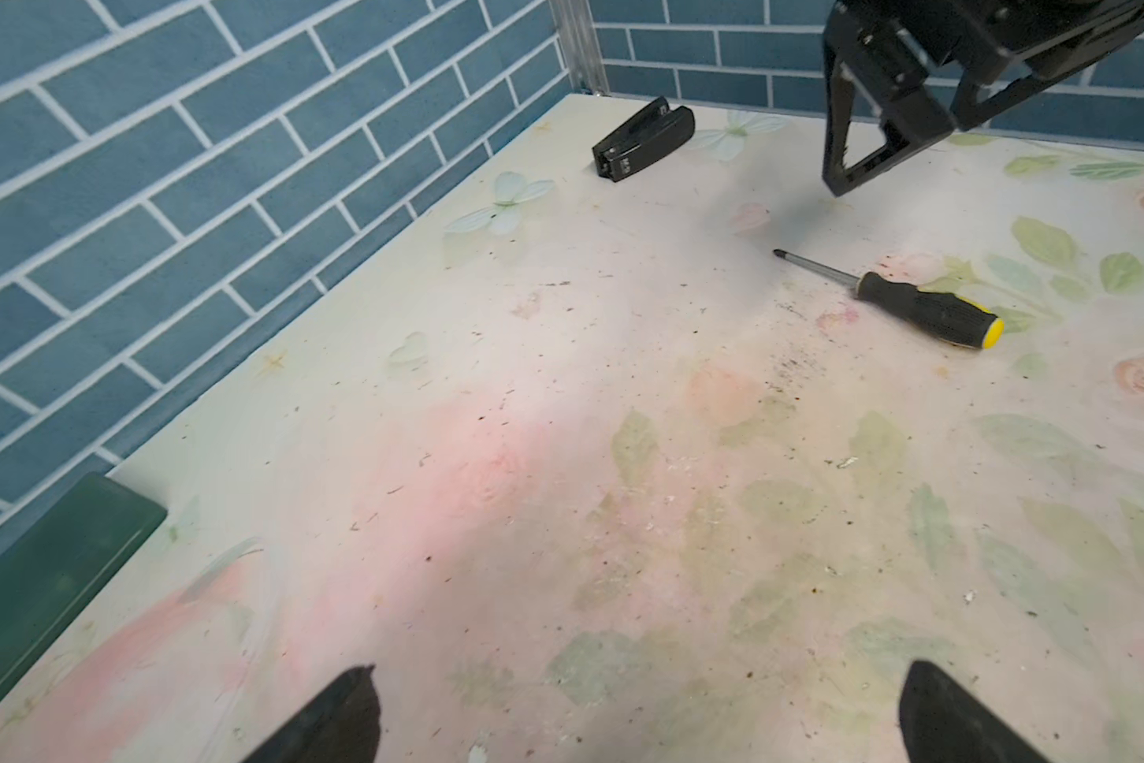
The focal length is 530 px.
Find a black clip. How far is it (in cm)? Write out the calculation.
Location: (656, 131)
Edge pixels: (598, 174), (688, 107)
Size in the image = sqrt((688 - 598)^2 + (174 - 107)^2) = 112 px
Actual size ≈ 10.4 cm
Distance from the camera = focal length * actual size / size in the image = 530 * 10.4 / 112 = 49.2 cm
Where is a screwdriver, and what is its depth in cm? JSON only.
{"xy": [945, 314], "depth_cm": 30.7}
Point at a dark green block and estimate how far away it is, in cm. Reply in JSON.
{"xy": [10, 597], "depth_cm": 32.8}
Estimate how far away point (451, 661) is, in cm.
26.6
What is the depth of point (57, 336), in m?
0.399
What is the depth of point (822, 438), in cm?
29.5
